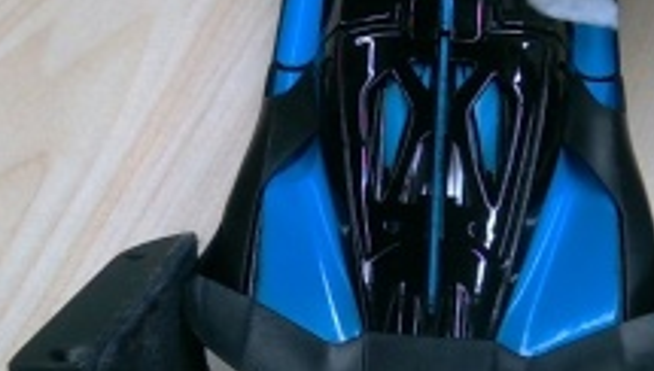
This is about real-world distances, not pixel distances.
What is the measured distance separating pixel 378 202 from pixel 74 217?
8.1 centimetres

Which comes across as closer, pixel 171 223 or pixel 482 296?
pixel 482 296

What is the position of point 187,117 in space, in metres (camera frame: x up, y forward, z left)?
(0.015, 0.149, 0.030)

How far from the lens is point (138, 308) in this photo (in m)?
0.07

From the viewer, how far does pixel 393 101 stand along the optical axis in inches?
3.54

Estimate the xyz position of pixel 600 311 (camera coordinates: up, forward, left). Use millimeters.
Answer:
(-15, 74, -32)

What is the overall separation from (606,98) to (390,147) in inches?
1.24

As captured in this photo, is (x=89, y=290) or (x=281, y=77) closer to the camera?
(x=89, y=290)

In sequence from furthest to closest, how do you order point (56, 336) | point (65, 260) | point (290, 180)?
point (65, 260)
point (290, 180)
point (56, 336)

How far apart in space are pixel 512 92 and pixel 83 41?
112 mm

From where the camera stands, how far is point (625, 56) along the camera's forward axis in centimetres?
14.2

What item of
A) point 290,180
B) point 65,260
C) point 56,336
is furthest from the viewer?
point 65,260

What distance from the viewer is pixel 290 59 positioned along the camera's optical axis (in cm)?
10.0

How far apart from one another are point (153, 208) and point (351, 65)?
0.06 metres

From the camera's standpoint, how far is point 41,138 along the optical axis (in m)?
0.15

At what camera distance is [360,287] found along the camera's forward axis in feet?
0.26

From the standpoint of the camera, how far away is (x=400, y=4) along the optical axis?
0.10 m

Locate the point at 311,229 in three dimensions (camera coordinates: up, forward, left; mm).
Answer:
(-6, 85, 2)

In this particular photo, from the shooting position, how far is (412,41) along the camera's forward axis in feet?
0.30

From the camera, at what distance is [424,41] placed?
91 millimetres

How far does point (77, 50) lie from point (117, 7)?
15 mm

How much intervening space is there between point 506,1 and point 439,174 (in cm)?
3.7

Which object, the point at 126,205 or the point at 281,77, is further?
the point at 126,205
